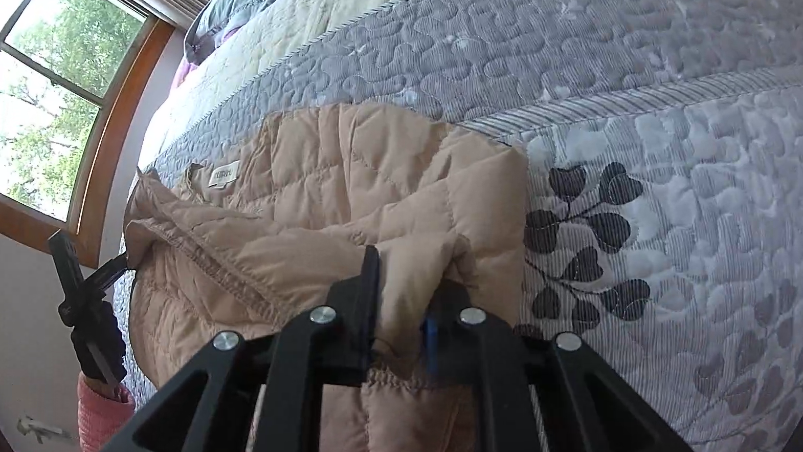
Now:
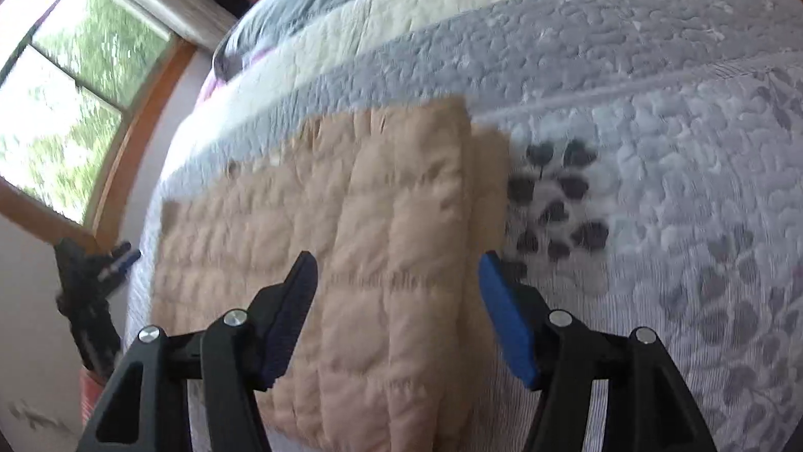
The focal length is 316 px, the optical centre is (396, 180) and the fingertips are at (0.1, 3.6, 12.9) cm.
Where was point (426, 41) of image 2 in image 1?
[411, 13]
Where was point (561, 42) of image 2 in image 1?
[590, 20]
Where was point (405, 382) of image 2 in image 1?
out of view
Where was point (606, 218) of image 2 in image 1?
[648, 275]
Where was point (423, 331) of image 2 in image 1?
[409, 439]
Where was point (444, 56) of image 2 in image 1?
[434, 33]
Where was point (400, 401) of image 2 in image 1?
out of view
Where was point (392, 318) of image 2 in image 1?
[371, 419]
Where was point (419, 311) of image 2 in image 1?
[404, 418]
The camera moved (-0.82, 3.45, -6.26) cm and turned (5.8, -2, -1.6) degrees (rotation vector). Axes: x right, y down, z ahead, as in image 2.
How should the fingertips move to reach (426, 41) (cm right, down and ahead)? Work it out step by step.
Same point in image 1: (411, 13)
Lens distortion: too large to triangulate
Estimated depth: about 31.4 cm
Right of the camera: about 3.3 cm
Down from the camera: about -15.0 cm
Offset = (right, down, depth) - fingertips = (3.3, -15.0, 31.4) - (0.1, 3.6, 12.9) = (3.2, -18.6, 18.5) cm
Would closing now pinch that exact spot? no
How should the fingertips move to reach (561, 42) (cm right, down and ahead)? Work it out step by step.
Same point in image 1: (590, 20)
Lens distortion: too large to triangulate
Estimated depth: about 22.3 cm
Right of the camera: about 14.0 cm
Down from the camera: about -11.8 cm
Offset = (right, down, depth) - fingertips = (14.0, -11.8, 22.3) - (0.1, 3.6, 12.9) = (13.9, -15.4, 9.4) cm
Would closing now pinch that exact spot? no
